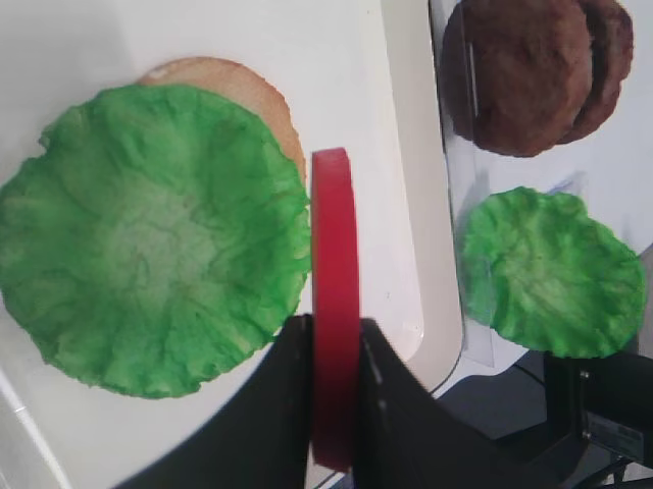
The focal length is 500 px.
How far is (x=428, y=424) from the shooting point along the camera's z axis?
0.073m

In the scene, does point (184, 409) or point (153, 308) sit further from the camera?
point (184, 409)

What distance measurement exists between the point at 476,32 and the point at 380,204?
10.0 cm

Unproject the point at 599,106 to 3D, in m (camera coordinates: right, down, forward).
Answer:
(0.128, -0.054, 0.238)

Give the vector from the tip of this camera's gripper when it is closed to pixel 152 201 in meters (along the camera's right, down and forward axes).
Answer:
(-0.065, -0.035, 0.062)

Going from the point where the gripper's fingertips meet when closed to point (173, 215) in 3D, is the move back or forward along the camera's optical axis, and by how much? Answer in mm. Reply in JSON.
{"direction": "forward", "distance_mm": 67}

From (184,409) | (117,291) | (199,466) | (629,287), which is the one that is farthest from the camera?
(629,287)

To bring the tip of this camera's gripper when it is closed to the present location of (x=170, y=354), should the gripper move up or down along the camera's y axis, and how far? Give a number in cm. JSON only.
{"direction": "down", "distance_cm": 2.4}

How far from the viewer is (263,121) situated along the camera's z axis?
20.2cm

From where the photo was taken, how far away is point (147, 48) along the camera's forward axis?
0.634 feet

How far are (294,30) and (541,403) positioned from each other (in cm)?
41.3

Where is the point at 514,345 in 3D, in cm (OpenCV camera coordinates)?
(14.5, 9.7, 39.1)

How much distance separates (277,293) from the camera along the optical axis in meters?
0.218

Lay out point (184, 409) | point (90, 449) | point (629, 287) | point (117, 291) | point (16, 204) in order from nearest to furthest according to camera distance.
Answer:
point (16, 204)
point (117, 291)
point (90, 449)
point (184, 409)
point (629, 287)

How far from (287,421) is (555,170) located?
0.356 meters

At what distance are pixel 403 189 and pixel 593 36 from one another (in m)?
0.116

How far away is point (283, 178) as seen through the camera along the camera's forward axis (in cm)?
20.9

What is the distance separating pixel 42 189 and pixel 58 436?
0.326 ft

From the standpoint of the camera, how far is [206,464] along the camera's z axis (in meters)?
0.063

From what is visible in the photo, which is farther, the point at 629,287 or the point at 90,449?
the point at 629,287

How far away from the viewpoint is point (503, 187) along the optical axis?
34.4 cm

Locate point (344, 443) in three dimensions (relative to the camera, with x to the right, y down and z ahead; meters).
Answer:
(0.003, 0.042, 0.095)

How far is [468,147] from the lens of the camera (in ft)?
1.016

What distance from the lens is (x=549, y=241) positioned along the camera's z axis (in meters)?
0.294

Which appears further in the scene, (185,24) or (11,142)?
(185,24)

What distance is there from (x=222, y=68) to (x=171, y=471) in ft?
0.540

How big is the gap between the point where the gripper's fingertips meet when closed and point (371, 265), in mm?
162
